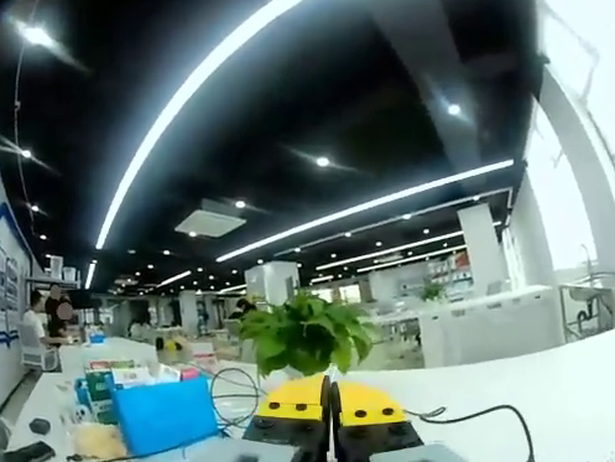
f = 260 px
Input: So how far away from us is pixel (313,186) in this picture (m)? Answer in a sentence.
Output: From the viewpoint of this photo, pixel (313,186) is 3.69m away.
Input: How far off is pixel (161,181) from whoever took this picture (m)? Answer in a sentence.
Output: As far as I can tell, pixel (161,181) is 3.14m from the camera.
Input: Give the 3D distance separating pixel (385,145) and pixel (160,228). Measure in m. Answer in a sentence.
Output: The Euclidean distance from pixel (385,145) to pixel (160,228) measures 3.93m.
Input: Looking at this photo, what's the depth of pixel (385,145) (m)? Answer in a sentence.
Output: The depth at pixel (385,145) is 2.94m.
Input: Camera-to-pixel (358,119) range (m)? Answer in a sentence.
Output: The depth of pixel (358,119) is 2.57m.
